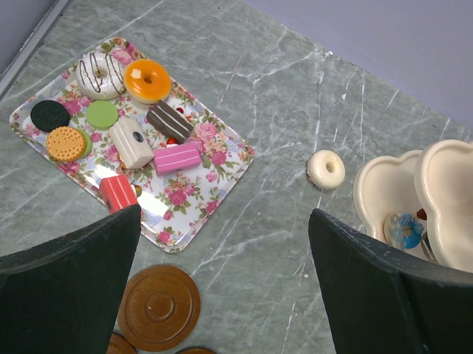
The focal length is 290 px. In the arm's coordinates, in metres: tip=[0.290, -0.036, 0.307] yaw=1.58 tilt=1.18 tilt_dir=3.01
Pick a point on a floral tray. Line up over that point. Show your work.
Floral tray: at (178, 202)
Where the gripper would land: (166, 242)
Error right in the picture ≈ 0.014 m
Error up in the picture ≈ 0.060 m
Picture right, in the arm's axes = (cos(yaw), sin(yaw)) = (cos(1.58), sin(1.58)) = (-0.009, 1.000)
Picture up, in the arm's axes = (-sin(yaw), cos(yaw)) = (-1.000, -0.009)
Move = error right * picture right + error up * picture up = 0.014 * (-0.009, 1.000) + 0.060 * (-1.000, -0.009) = (-0.060, 0.013) m
Goal = tip + move = (0.290, -0.036) + (-0.060, 0.013) = (0.230, -0.023) m
Distance to move = sqrt((-0.060)^2 + 0.013^2) = 0.061 m
Lined up to begin with (within 0.02 m)? 0.061 >= 0.02, so no
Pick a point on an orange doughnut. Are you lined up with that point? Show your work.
Orange doughnut: at (146, 79)
Where the gripper would land: (166, 242)
Error right in the picture ≈ -0.051 m
Error up in the picture ≈ 0.236 m
Picture right, in the arm's axes = (cos(yaw), sin(yaw)) = (cos(1.58), sin(1.58)) = (-0.009, 1.000)
Picture up, in the arm's axes = (-sin(yaw), cos(yaw)) = (-1.000, -0.009)
Move = error right * picture right + error up * picture up = -0.051 * (-0.009, 1.000) + 0.236 * (-1.000, -0.009) = (-0.236, -0.053) m
Goal = tip + move = (0.290, -0.036) + (-0.236, -0.053) = (0.054, -0.089) m
Distance to move = sqrt((-0.236)^2 + (-0.053)^2) = 0.242 m
Lined up (within 0.02 m)? 0.242 >= 0.02, so no
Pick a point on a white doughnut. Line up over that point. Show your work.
White doughnut: at (326, 167)
Where the gripper would land: (166, 242)
Error right in the picture ≈ 0.253 m
Error up in the picture ≈ 0.132 m
Picture right, in the arm's axes = (cos(yaw), sin(yaw)) = (cos(1.58), sin(1.58)) = (-0.009, 1.000)
Picture up, in the arm's axes = (-sin(yaw), cos(yaw)) = (-1.000, -0.009)
Move = error right * picture right + error up * picture up = 0.253 * (-0.009, 1.000) + 0.132 * (-1.000, -0.009) = (-0.134, 0.252) m
Goal = tip + move = (0.290, -0.036) + (-0.134, 0.252) = (0.156, 0.216) m
Distance to move = sqrt((-0.134)^2 + 0.252^2) = 0.285 m
Lined up to begin with (within 0.02 m)? 0.285 >= 0.02, so no
